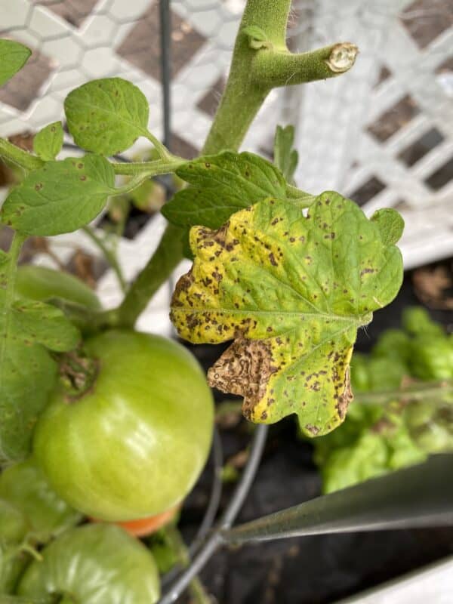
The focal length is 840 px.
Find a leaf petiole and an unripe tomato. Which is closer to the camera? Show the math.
Leaf petiole: at (149, 167), depth: about 26.0 cm
Unripe tomato: at (129, 429), depth: about 32.9 cm
Compare the depths: 26.0 < 32.9
Closer: leaf petiole
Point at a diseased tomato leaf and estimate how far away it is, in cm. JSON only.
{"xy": [287, 305], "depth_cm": 24.5}
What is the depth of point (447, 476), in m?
0.18
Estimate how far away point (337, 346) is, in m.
0.24
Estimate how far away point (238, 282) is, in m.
0.24
